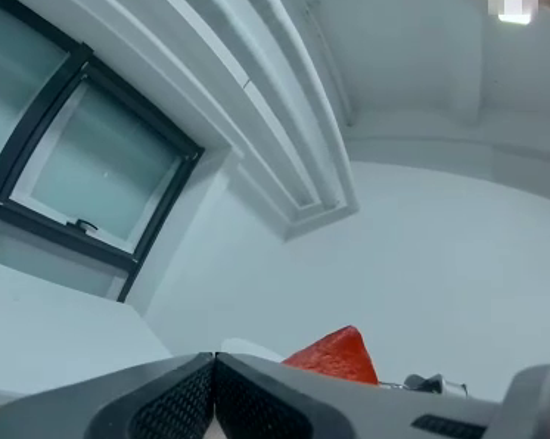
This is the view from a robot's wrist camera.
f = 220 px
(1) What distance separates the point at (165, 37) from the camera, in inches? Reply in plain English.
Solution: Relative to the camera, the point at (165, 37) sits at a depth of 32.1 in.
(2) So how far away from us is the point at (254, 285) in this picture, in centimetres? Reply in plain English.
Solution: From where the picture was taken, the point at (254, 285) is about 174.1 cm away.
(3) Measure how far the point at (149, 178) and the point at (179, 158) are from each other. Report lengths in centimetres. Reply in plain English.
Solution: The distance separating the point at (149, 178) and the point at (179, 158) is roughly 24.2 cm.
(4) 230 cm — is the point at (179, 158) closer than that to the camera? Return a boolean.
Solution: True
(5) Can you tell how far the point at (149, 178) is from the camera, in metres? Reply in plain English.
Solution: In camera coordinates, the point at (149, 178) has a depth of 1.180 m.
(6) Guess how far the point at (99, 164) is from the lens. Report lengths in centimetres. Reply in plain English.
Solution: Seen from the camera, the point at (99, 164) lies at a depth of 92.6 cm.
